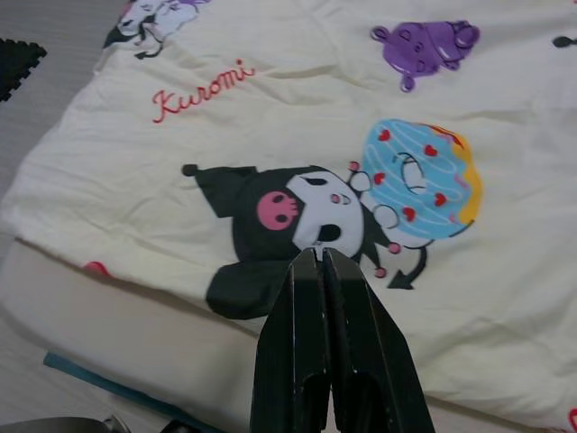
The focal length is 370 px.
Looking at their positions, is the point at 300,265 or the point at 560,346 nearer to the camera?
the point at 300,265

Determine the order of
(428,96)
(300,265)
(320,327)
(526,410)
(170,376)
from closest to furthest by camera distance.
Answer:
(320,327) < (300,265) < (526,410) < (170,376) < (428,96)

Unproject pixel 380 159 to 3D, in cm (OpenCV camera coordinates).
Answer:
(9.6, -5.6, 37.5)

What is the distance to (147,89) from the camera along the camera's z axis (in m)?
0.484

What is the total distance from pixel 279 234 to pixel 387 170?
126 mm

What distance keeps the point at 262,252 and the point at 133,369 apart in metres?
0.174

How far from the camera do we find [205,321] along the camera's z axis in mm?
352

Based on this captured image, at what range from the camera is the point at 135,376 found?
0.364 m

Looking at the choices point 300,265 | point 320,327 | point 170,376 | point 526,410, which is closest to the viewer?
point 320,327

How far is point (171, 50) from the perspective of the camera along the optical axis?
0.495m

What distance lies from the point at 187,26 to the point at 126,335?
0.405 meters

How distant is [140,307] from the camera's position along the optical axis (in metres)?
0.372

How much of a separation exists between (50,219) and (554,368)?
0.510 metres

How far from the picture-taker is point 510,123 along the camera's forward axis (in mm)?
373

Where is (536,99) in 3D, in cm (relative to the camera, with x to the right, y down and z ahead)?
(26.3, -12.0, 38.0)

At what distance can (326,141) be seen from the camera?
396 millimetres

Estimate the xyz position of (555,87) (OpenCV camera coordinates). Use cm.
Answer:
(28.5, -13.4, 38.3)

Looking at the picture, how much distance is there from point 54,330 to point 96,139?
22.9 centimetres

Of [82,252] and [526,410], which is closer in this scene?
[526,410]

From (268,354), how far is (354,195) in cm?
30.0

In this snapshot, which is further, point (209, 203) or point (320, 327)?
point (209, 203)

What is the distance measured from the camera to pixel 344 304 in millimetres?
79

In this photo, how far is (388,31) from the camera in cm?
45.2
